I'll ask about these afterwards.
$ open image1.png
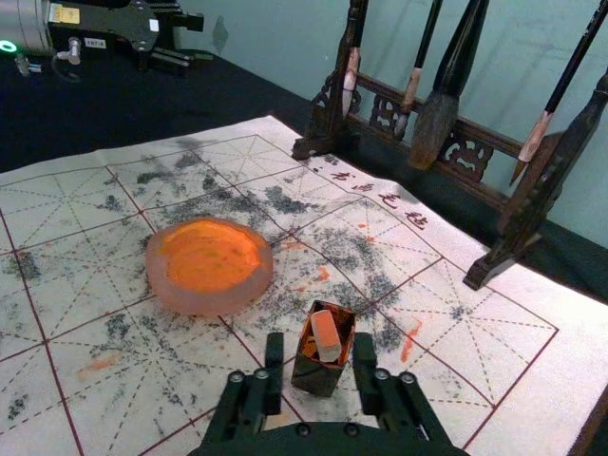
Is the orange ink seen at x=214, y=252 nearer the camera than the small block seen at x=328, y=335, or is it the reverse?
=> small block
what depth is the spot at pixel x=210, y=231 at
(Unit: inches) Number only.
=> 12.2
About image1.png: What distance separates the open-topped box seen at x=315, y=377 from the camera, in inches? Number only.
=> 8.1
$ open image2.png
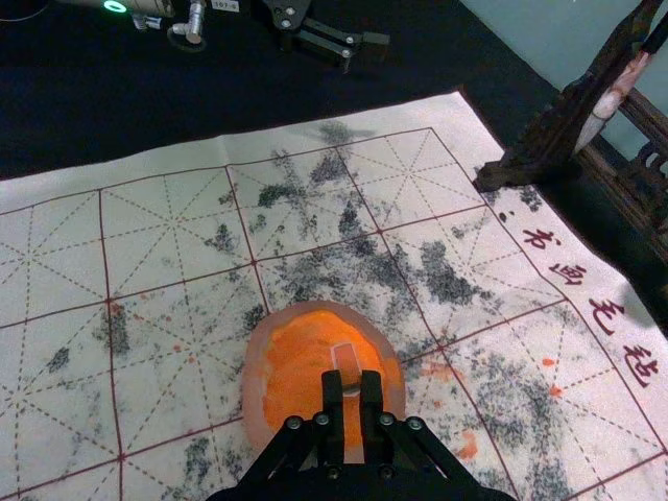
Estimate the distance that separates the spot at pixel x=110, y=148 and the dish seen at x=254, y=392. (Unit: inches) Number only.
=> 9.8
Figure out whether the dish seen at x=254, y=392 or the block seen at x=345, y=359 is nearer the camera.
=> block
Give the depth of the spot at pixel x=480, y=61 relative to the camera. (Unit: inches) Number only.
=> 18.0
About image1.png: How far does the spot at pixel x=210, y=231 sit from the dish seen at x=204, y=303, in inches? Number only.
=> 3.0
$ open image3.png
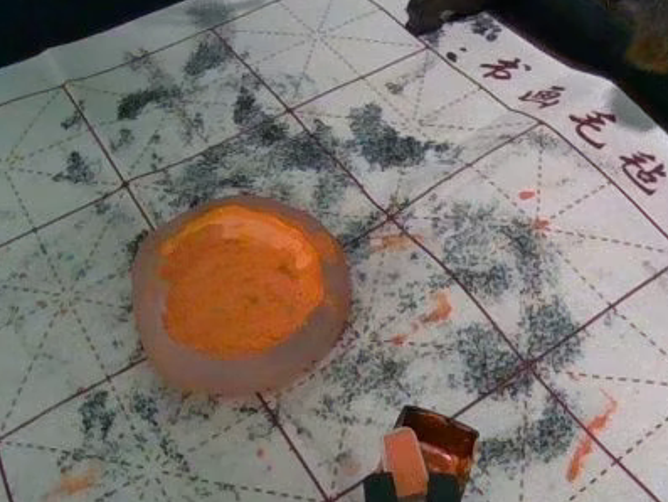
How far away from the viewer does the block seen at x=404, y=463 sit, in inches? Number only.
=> 6.3
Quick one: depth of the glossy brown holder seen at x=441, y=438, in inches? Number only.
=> 8.3
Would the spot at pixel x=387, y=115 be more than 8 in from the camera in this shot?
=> yes
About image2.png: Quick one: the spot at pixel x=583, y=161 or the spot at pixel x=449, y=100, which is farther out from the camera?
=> spot at pixel x=449, y=100
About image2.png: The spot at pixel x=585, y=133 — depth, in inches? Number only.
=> 11.0
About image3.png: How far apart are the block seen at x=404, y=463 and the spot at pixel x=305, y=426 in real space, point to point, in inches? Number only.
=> 4.2
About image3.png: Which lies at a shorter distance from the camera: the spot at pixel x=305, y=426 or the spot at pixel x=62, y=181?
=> spot at pixel x=305, y=426
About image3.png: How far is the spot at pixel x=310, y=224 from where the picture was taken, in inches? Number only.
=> 12.0
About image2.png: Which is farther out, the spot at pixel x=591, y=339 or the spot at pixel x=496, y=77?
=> spot at pixel x=496, y=77
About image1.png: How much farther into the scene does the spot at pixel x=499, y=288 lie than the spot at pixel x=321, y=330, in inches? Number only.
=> 4.5
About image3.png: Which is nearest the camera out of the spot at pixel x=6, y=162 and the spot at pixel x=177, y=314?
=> spot at pixel x=177, y=314
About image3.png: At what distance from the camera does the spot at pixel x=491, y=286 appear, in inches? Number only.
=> 11.4
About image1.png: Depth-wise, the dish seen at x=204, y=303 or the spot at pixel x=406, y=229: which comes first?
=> dish seen at x=204, y=303
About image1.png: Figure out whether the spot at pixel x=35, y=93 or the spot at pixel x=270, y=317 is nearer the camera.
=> spot at pixel x=270, y=317
